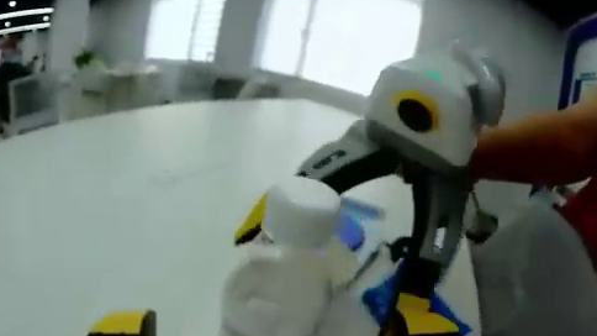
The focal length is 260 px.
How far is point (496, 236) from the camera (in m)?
0.381
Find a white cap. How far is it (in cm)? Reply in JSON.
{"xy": [304, 208], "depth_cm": 9.6}
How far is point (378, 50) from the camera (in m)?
2.067
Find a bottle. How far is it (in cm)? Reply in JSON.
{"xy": [276, 294], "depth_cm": 11.0}
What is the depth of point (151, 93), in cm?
271.8
